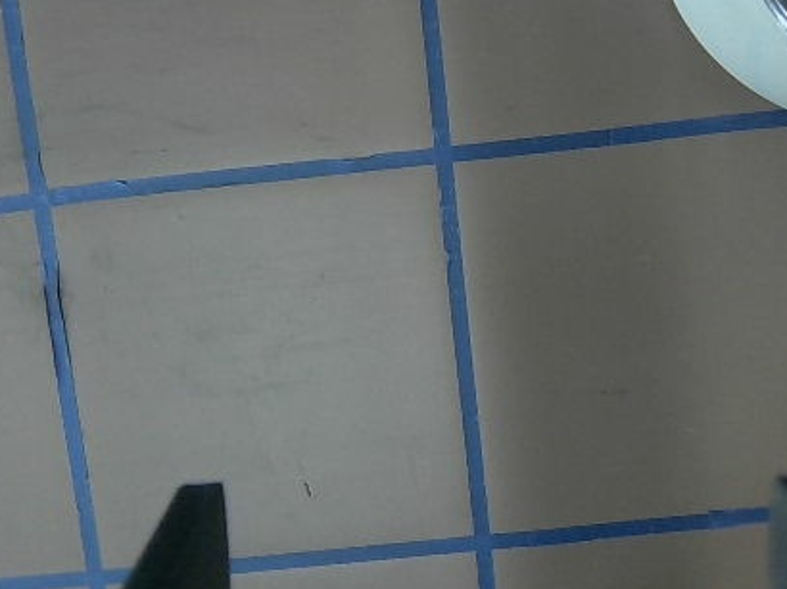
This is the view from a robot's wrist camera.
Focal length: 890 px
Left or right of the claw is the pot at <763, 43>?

right

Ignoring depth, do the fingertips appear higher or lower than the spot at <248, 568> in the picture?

higher

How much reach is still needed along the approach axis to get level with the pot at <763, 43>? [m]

~0.255 metres

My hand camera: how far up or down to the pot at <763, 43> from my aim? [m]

up by 0.094 metres

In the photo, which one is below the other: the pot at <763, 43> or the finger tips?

the finger tips

